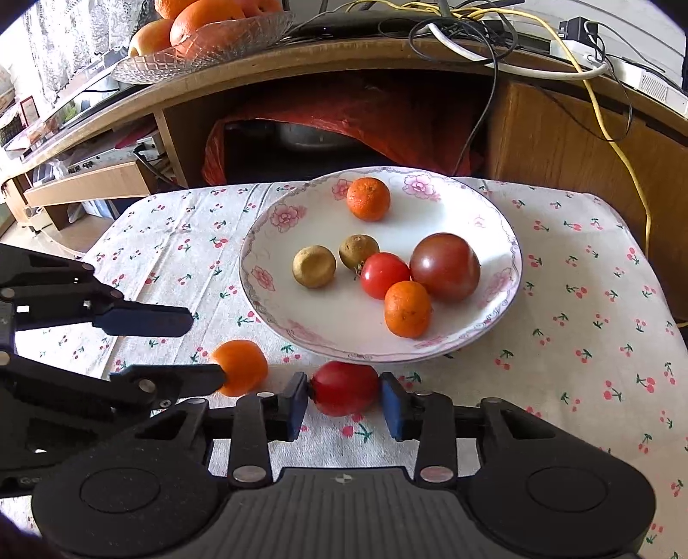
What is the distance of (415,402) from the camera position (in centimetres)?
10.0

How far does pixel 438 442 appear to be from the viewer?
0.069 meters

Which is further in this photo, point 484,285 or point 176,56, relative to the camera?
point 176,56

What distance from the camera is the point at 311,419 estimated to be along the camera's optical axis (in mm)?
161

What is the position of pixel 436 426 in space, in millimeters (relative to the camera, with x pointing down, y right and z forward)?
(33, 24, 77)

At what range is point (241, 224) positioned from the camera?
0.271 metres

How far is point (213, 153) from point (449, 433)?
1.398 feet

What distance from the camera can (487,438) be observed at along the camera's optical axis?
71 millimetres

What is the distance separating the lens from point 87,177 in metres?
0.362

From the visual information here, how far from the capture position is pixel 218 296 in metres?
0.222

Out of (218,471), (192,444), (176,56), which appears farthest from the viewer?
(176,56)

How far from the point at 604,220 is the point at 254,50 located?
0.403m

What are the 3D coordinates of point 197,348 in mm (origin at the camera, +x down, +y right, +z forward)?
(31, -99, 195)

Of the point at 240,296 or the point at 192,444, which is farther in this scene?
the point at 240,296

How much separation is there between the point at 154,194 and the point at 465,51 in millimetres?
394

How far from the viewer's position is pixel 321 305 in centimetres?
19.9

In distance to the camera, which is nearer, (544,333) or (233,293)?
(544,333)

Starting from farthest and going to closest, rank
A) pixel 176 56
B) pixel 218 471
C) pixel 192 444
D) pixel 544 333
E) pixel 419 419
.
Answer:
pixel 176 56 → pixel 544 333 → pixel 218 471 → pixel 419 419 → pixel 192 444

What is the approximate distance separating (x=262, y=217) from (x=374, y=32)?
0.895 ft

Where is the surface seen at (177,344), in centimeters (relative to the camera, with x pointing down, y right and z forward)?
(2.9, -11.7, 19.7)

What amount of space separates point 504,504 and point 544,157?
319 millimetres

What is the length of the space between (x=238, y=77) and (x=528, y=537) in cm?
37.4

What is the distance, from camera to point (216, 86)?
0.866 ft
